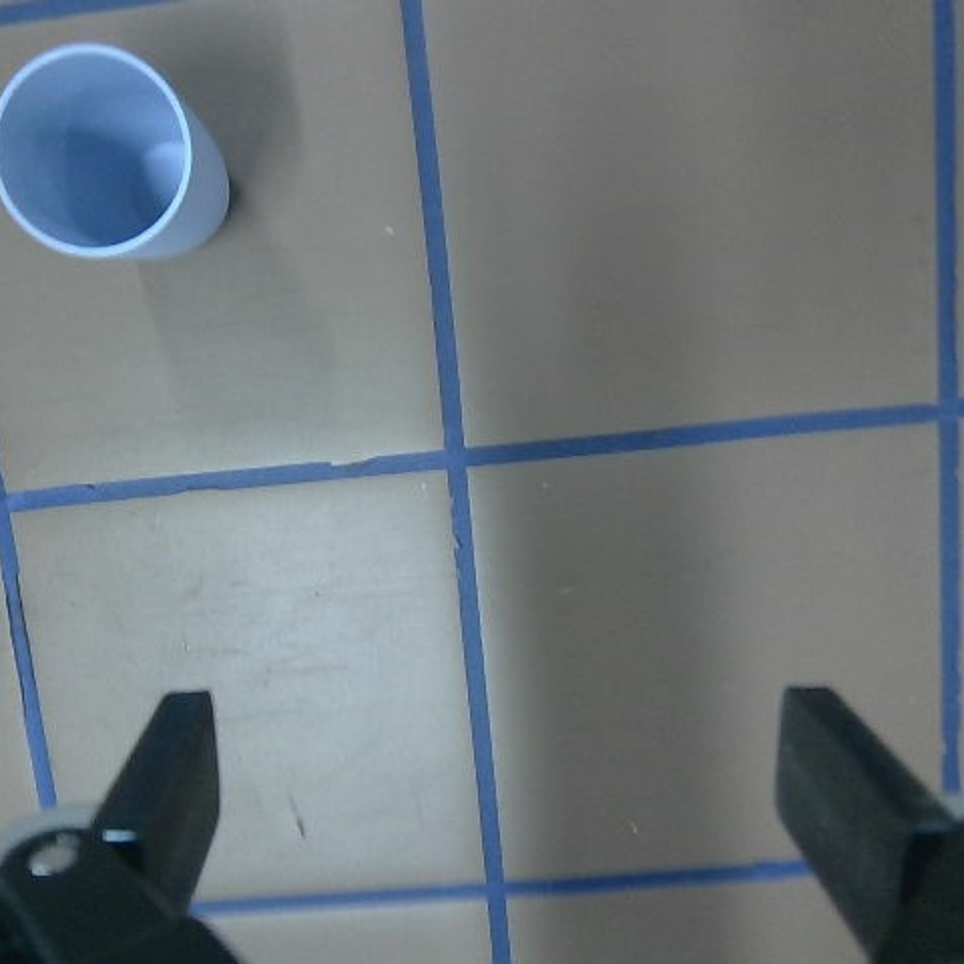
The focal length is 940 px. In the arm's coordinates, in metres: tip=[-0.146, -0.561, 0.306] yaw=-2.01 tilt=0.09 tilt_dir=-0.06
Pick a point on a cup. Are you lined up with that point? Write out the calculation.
Cup: at (105, 169)
Going straight down, the gripper lands at: (487, 479)
Gap right in the image ≈ -0.176 m
Gap up in the image ≈ 0.151 m
Image right, in the arm's axes = (cos(yaw), sin(yaw)) = (cos(-2.01), sin(-2.01)) = (-0.425, -0.905)
Image up, in the arm's axes = (-sin(yaw), cos(yaw)) = (0.905, -0.425)
Move = gap right × image right + gap up × image up = -0.176 × (-0.425, -0.905) + 0.151 × (0.905, -0.425) = (0.211, 0.095) m
Goal = tip + move = (-0.146, -0.561) + (0.211, 0.095) = (0.065, -0.466) m
Distance to move = √(0.211² + 0.095²) = 0.231 m
Lined up (within 0.02 m)? 0.231 ≥ 0.02, so no
